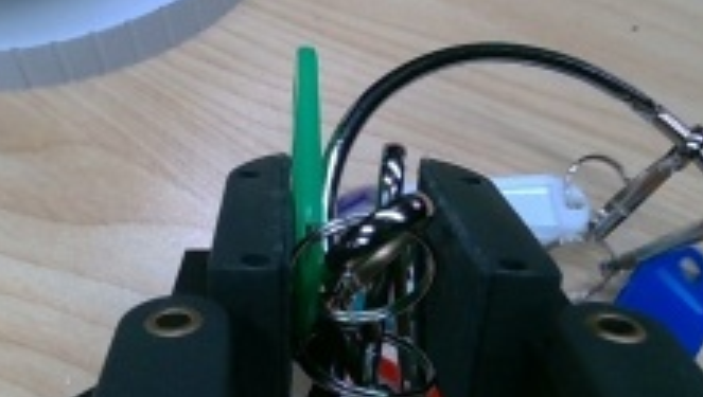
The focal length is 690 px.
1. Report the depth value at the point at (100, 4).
18.4 centimeters.
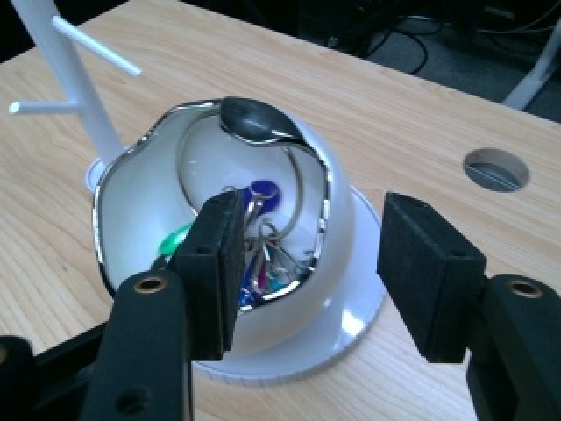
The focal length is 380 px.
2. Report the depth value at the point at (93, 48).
22.5 centimeters.
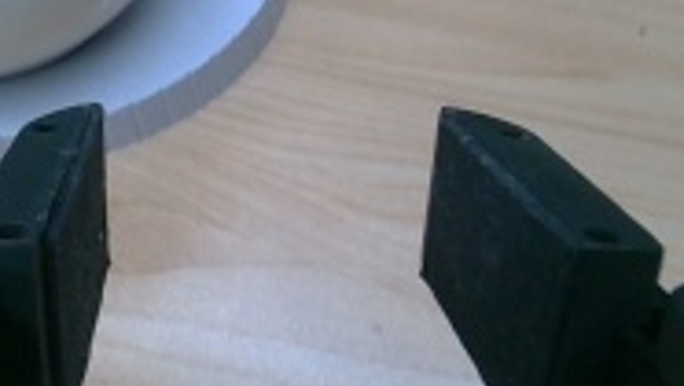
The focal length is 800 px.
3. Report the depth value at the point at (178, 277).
20.9 centimeters.
